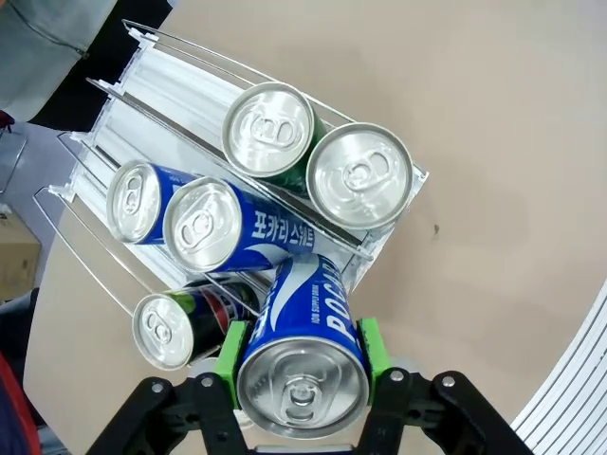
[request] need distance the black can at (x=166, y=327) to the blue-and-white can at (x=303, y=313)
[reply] roughly 0.123 m
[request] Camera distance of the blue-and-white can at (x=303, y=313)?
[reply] roughly 0.126 m
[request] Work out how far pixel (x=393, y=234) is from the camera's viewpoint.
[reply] roughly 0.294 m
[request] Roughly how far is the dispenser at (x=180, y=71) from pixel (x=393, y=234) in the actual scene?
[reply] roughly 0.291 m
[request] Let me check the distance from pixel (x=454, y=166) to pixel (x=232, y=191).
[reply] roughly 0.207 m
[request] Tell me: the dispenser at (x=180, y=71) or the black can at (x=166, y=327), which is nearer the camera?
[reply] the black can
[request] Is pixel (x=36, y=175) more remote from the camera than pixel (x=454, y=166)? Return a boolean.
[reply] true
